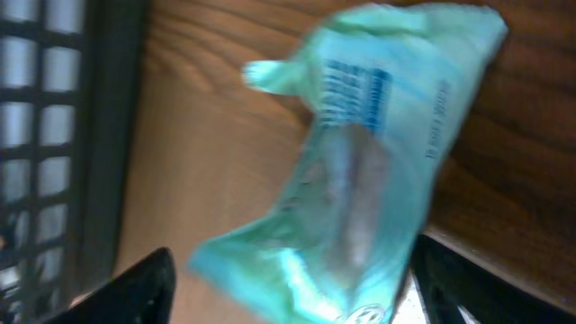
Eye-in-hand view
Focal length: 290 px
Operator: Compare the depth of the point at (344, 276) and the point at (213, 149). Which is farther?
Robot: point at (213, 149)
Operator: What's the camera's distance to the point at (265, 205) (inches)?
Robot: 6.1
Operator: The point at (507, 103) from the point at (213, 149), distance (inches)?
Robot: 5.6
